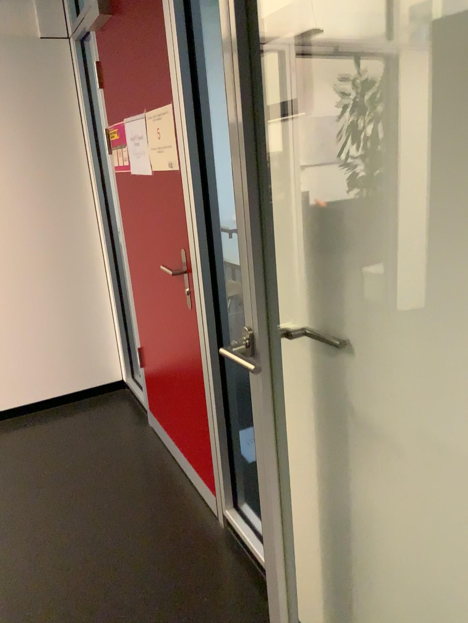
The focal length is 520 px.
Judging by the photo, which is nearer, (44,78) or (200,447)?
(200,447)

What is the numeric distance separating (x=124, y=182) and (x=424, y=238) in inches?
72.4

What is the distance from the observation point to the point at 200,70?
1.65 meters

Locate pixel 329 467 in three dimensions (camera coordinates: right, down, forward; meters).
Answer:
(0.23, 0.39, 1.25)

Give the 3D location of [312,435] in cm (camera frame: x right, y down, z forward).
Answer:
(19, 32, 127)

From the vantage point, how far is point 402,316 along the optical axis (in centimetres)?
91

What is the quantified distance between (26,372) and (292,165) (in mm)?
2535

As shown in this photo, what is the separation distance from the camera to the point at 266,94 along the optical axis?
1.11 m

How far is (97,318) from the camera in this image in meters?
3.29

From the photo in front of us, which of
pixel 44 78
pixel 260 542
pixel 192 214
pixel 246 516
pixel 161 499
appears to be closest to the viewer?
pixel 260 542

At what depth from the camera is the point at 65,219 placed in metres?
3.07

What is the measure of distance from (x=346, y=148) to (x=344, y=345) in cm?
40

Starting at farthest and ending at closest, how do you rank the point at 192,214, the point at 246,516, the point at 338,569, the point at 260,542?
the point at 246,516
the point at 192,214
the point at 260,542
the point at 338,569

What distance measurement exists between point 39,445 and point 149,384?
2.59 ft

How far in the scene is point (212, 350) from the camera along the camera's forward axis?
1.82 meters

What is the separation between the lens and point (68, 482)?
2.48 meters

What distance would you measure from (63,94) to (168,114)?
1.45 metres

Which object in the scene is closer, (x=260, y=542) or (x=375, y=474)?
(x=375, y=474)

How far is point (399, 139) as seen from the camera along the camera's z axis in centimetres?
84

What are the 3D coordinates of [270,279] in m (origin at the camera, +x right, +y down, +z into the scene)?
(0.08, -0.05, 1.05)

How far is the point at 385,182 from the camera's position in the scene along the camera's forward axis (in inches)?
34.8

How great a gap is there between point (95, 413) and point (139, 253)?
125cm

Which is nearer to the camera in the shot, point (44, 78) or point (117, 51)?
point (117, 51)
